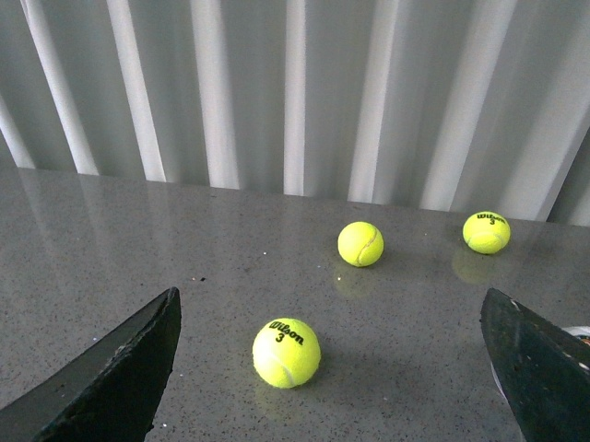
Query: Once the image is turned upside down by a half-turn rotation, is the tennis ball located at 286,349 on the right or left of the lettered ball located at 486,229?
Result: Right
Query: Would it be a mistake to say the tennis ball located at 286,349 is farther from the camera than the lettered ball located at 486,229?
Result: Yes
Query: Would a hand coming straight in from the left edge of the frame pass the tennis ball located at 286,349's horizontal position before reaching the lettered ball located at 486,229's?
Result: Yes
